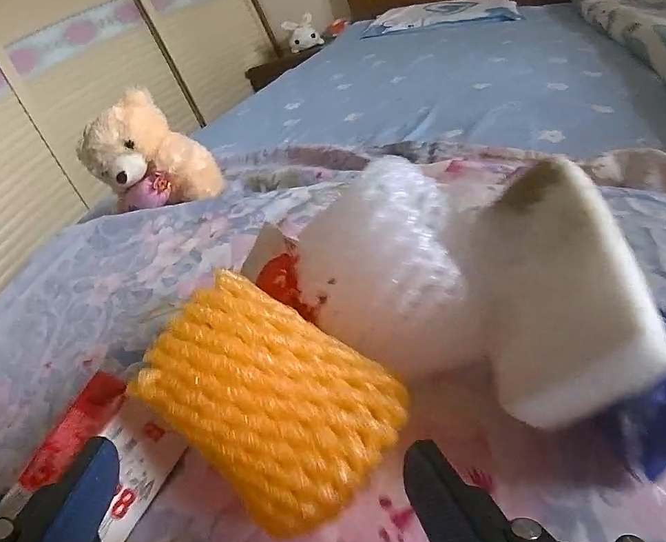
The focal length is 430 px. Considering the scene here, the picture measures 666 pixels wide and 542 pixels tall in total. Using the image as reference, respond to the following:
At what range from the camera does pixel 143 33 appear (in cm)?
156.6

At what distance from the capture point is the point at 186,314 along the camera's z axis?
0.393 ft

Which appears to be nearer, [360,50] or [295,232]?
[295,232]

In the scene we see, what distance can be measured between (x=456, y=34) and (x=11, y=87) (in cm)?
151.8

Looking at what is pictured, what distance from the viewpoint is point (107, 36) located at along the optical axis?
140.3 cm

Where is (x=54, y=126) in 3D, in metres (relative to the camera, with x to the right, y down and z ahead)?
(-0.975, -0.568, 1.240)

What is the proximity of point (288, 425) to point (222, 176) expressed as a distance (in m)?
0.548

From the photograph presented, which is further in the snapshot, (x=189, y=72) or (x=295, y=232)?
(x=189, y=72)

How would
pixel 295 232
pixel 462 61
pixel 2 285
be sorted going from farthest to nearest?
1. pixel 2 285
2. pixel 462 61
3. pixel 295 232

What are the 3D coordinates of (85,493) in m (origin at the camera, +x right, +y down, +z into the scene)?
(-0.056, 0.051, 0.076)

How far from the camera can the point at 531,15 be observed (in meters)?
1.350

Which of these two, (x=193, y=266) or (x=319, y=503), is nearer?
(x=319, y=503)

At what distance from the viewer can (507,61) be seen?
2.814ft

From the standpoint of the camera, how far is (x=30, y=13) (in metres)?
1.078

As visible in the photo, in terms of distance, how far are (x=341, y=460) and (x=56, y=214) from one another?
1.542 metres

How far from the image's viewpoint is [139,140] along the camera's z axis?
0.468m

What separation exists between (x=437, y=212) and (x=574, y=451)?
0.326 ft

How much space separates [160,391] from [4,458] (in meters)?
0.211

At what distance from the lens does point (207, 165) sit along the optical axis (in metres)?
0.551

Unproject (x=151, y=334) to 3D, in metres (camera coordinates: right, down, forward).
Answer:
(-0.121, 0.041, 0.264)

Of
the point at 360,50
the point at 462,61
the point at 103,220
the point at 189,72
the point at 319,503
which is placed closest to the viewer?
the point at 319,503

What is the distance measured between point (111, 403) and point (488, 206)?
16.4 cm

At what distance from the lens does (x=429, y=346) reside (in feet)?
0.422
